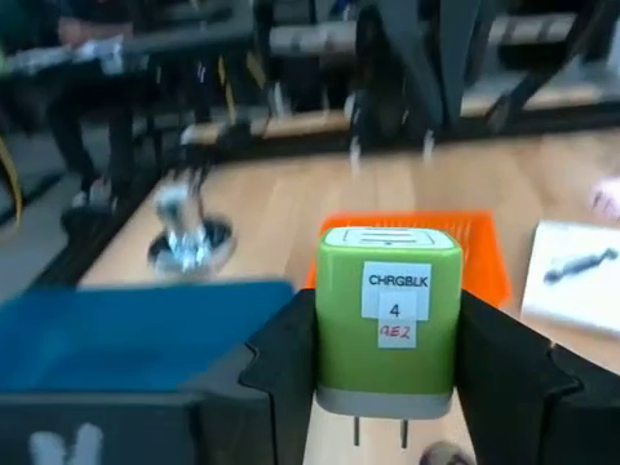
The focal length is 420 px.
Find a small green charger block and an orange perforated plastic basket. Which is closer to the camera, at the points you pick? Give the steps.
Small green charger block: at (389, 270), depth ≈ 8.9 cm
Orange perforated plastic basket: at (469, 225), depth ≈ 38.2 cm
Comparison: 8.9 < 38.2
Answer: small green charger block
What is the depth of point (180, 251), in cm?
46.0
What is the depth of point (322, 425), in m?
0.295
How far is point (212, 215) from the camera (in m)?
0.547
